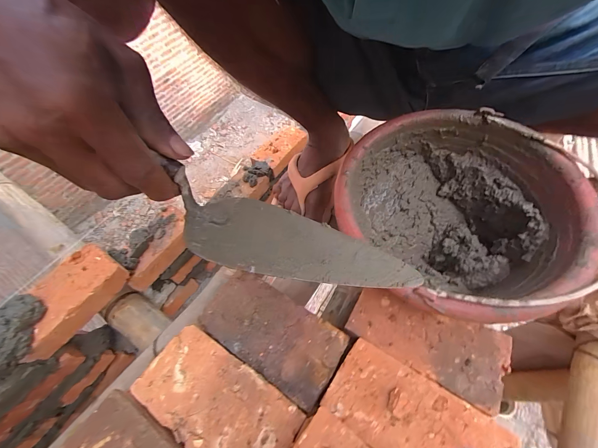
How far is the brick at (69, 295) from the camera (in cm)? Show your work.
Edges: (22, 361), (123, 267)
True span ~ 21.2 cm
Span in the image = sqrt((123 - 22)**2 + (361 - 267)**2) = 138 px
Focal length ~ 270 px
Distance = focal length * true span / span in the image = 270 * 21.2 / 138 = 41.5 cm
